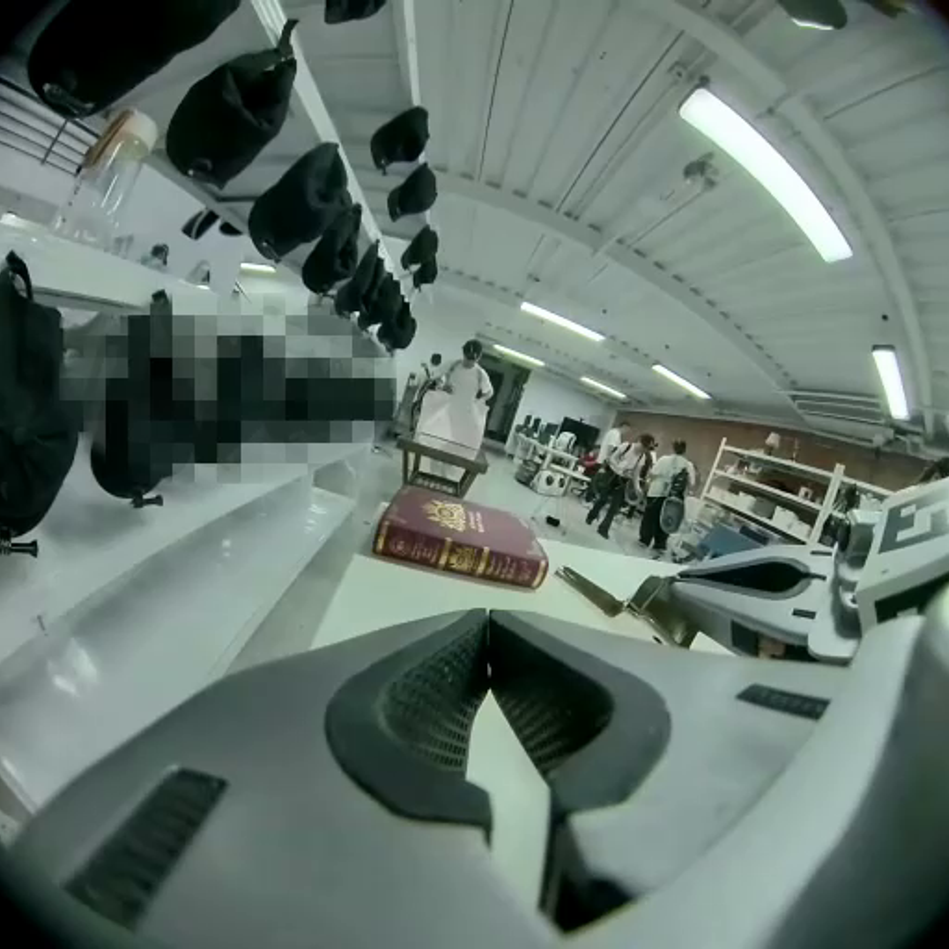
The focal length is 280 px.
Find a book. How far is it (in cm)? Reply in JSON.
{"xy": [425, 529], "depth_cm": 33.1}
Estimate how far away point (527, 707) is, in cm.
7.9
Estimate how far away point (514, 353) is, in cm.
463.7
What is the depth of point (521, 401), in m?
4.968
